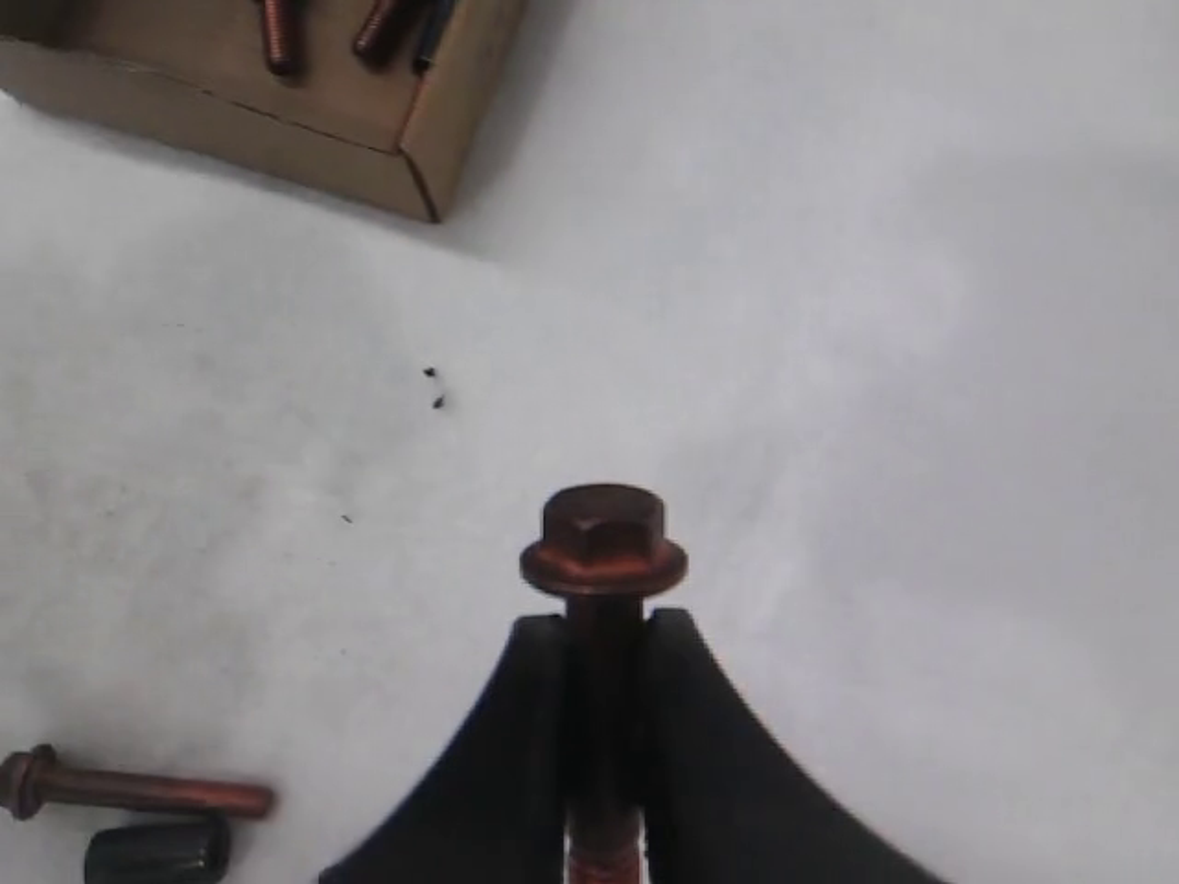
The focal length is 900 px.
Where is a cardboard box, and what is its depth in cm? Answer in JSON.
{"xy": [221, 120], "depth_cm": 25.5}
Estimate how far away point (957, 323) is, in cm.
28.6
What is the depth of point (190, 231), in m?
0.287
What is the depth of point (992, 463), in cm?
27.9
